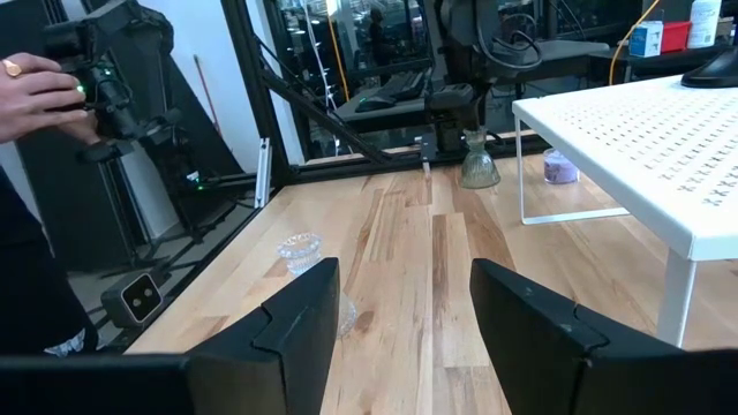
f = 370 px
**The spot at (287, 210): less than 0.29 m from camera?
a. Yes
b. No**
b

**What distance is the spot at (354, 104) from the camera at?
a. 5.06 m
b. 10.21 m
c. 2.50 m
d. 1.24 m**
d

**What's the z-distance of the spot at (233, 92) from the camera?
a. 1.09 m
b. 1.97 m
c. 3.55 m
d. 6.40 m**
c

